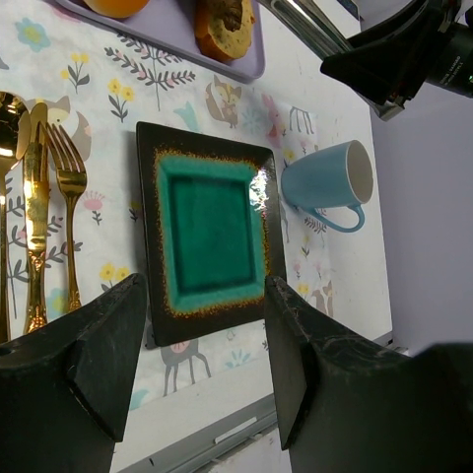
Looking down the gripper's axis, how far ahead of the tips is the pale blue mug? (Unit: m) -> 0.286
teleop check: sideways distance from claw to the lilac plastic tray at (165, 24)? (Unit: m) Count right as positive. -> -0.054
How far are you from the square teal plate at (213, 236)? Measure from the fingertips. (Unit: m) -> 0.276
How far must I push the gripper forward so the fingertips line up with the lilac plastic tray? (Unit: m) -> 0.358
